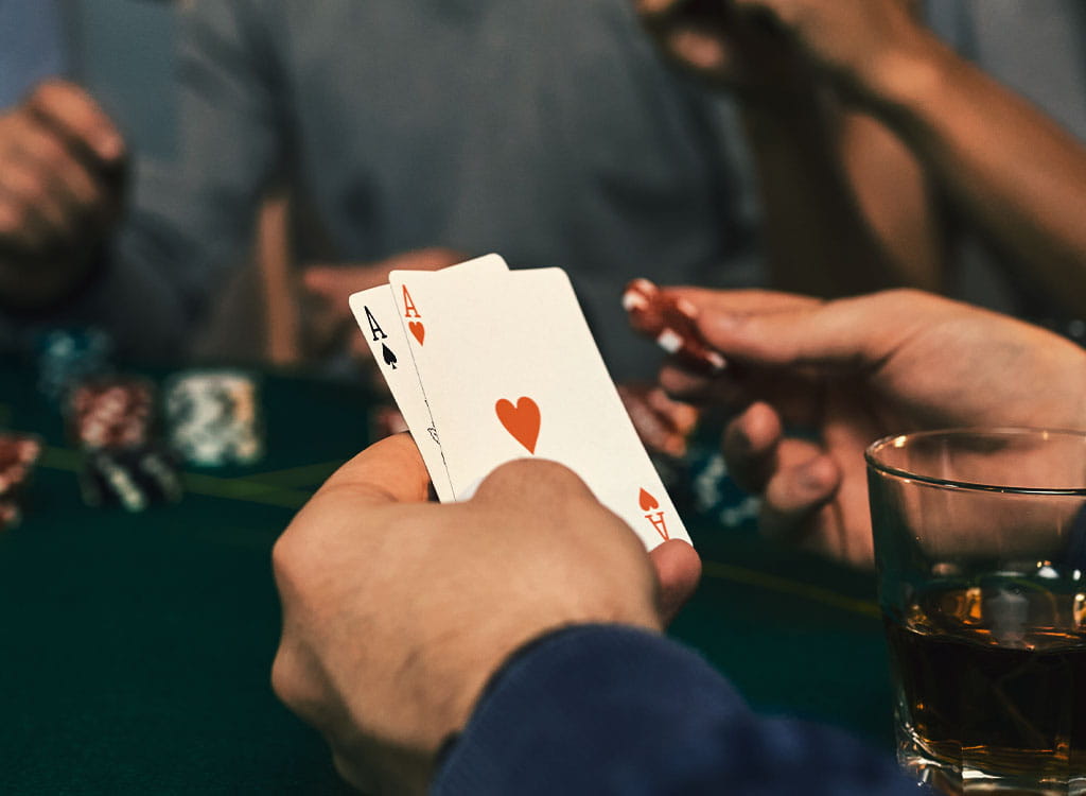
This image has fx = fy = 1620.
### How far is the red poker chip at (670, 325) from where the picture was taken? Reply in plain English.
I'd say 0.497 m.

### How far is the spot at (507, 537) from where the picture was taken? Reply in plain English.
I'd say 0.331 m.

### How far is the spot at (563, 653) from where the picture was taken? Reply in plain English.
I'd say 0.315 m.

### How far is the spot at (975, 464) from where the picture was taken? Reply in plain English.
I'd say 0.403 m.

### How far is the spot at (535, 425) from where the picture was taken? Reply in plain English.
I'd say 0.394 m.

### Any idea how far the spot at (535, 425) is from the red poker chip at (670, 325)? Reply in plain English.
The distance is about 0.115 m.

### Using depth, how far is the spot at (975, 464) from the spot at (563, 653)? Reply in plain English.
~0.140 m

